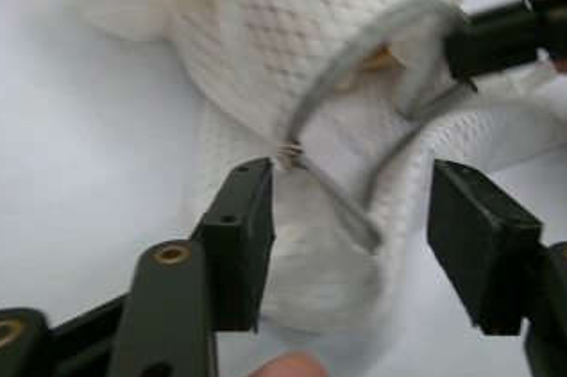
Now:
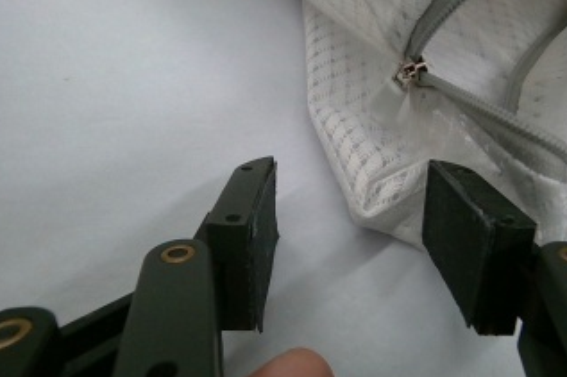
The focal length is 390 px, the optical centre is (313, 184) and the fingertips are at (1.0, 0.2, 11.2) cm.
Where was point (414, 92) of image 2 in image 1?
[293, 170]
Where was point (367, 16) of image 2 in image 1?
[256, 112]
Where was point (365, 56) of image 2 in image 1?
[251, 147]
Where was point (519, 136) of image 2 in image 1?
[355, 218]
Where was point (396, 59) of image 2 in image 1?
[279, 144]
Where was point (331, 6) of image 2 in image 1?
[230, 106]
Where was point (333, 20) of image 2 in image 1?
[232, 117]
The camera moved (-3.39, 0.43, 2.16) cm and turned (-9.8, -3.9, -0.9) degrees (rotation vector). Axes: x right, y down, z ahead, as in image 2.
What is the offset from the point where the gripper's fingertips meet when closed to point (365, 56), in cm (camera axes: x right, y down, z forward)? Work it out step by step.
Same point in image 1: (251, 147)
Lens distortion: small
With the camera's turn undone = (251, 147) rotated by (9.8, 3.9, 0.9) degrees = (278, 78)
Disparity in x = 278 - 365 = -87 px
Pixels from centre = 278 - 313 = -35 px
Depth = (focal length * move right - pixels from centre * move ahead) / disparity = (390 * (-3.39) - (-35) * 2.16) / (-87) = (-1322.1 - (-75.6)) / (-87) = -1246.5 / (-87) = 14.3 cm
Right of the camera = (x - centre x) * depth / focal length = (365 - 313) * 14.3 / 390 = 1.9 cm
Down from the camera = (y - centre y) * depth / focal length = (56 - 184) * 14.3 / 390 = -4.7 cm
From the fingertips = (right, down, depth) - fingertips = (1.9, -4.7, 14.3) - (1.0, 0.2, 11.2) = (0.9, -4.9, 3.1) cm
Between the fingers? no
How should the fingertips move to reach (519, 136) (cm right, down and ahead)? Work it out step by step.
Same point in image 1: (355, 218)
Lens distortion: small
With the camera's turn undone = (355, 218) rotated by (9.8, 3.9, 0.9) degrees = (382, 152)
Disparity in x = 382 - 519 = -137 px
Pixels from centre = 382 - 313 = 69 px
Depth = (focal length * move right - pixels from centre * move ahead) / disparity = (390 * (-3.39) - 69 * 2.16) / (-137) = (-1322.1 - 149.04) / (-137) = -1471.14 / (-137) = 10.7 cm
Right of the camera = (x - centre x) * depth / focal length = (519 - 313) * 10.7 / 390 = 5.7 cm
Down from the camera = (y - centre y) * depth / focal length = (136 - 184) * 10.7 / 390 = -1.3 cm
From the fingertips = (right, down, depth) - fingertips = (5.7, -1.3, 10.7) - (1.0, 0.2, 11.2) = (4.7, -1.5, -0.5) cm
Between the fingers? maybe
